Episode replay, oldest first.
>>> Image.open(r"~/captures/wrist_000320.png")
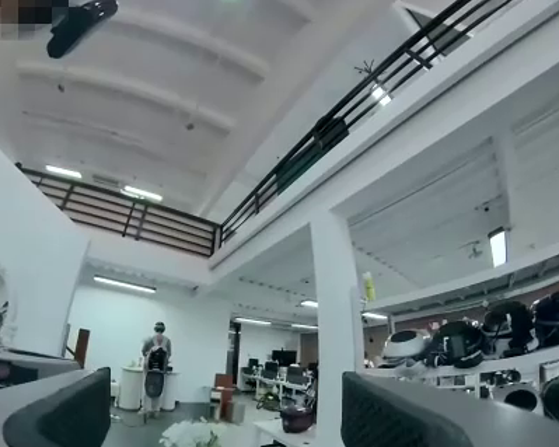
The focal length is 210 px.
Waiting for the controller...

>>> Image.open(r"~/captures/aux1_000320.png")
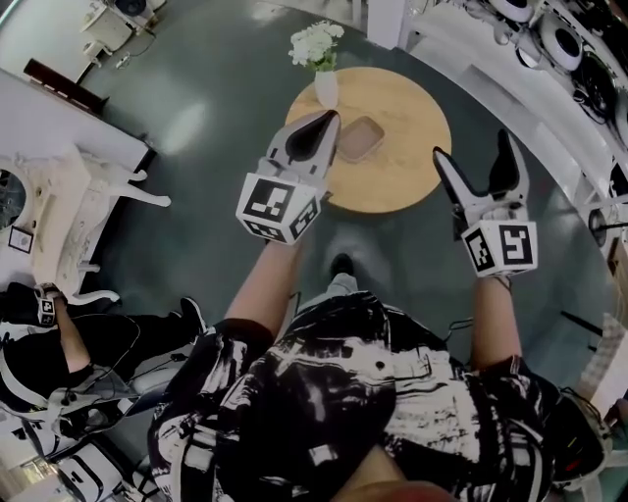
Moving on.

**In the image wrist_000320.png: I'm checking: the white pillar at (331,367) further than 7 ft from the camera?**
No.

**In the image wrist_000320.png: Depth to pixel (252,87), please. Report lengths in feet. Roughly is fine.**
15 ft.

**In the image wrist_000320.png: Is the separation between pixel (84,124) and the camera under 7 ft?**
No.

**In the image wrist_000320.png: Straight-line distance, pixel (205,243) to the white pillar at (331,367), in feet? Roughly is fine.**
10 ft.

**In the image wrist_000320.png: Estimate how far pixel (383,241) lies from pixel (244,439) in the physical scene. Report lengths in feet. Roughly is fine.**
12 ft.

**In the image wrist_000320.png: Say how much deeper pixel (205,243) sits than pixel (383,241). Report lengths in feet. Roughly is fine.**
3 ft.

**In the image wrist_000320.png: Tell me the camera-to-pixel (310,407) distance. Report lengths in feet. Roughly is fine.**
6 ft.

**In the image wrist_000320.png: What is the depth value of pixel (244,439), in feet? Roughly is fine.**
7 ft.

